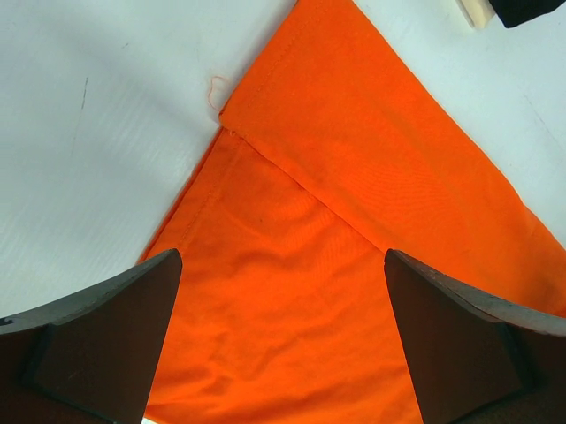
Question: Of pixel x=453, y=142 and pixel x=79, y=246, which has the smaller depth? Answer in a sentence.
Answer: Pixel x=79, y=246 is nearer the lens.

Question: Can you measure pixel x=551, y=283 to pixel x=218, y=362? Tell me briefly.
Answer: Around 14.7 in.

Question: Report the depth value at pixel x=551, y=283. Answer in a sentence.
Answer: I'd say 15.1 in.

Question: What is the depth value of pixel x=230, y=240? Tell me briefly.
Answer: Depth: 9.1 in.

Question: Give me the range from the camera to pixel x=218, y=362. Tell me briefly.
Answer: Roughly 9.6 in from the viewpoint.

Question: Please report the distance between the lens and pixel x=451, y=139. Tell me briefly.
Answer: Roughly 11.3 in.

